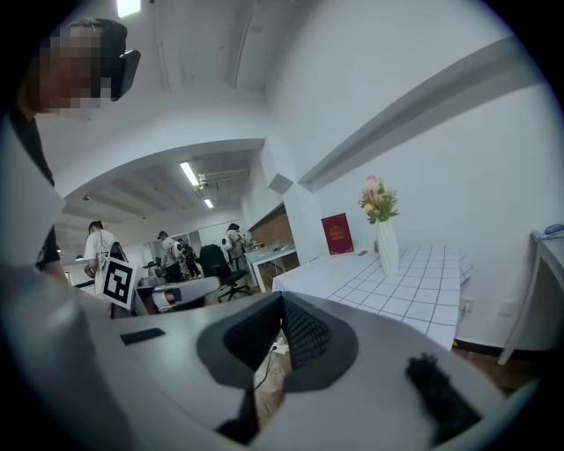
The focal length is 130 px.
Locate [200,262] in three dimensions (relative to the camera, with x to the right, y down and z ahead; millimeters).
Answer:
(-1564, 697, 2186)

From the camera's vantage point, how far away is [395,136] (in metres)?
0.55

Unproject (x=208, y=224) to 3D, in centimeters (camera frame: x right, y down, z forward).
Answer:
(-334.2, -6.0, 536.5)

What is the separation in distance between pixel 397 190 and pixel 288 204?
1167mm

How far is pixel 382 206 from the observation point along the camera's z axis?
0.40 metres

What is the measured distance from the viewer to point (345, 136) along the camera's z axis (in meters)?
0.71

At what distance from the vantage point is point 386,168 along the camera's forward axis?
2.211ft

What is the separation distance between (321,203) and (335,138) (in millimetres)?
671

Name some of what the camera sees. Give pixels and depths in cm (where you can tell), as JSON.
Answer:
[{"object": "white vase", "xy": [385, 250], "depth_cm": 40.8}, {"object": "checked tabletop", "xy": [424, 291]}]

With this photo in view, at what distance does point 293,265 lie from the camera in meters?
2.57

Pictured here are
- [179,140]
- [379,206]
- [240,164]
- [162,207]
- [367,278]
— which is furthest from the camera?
[162,207]

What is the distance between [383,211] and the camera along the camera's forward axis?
0.40m

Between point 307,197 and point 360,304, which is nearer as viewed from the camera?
point 360,304

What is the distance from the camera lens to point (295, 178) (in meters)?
1.37

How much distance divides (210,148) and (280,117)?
888mm

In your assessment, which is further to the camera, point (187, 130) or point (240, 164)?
point (240, 164)

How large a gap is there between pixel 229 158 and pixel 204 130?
1903 mm

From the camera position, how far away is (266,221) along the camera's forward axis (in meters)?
3.35
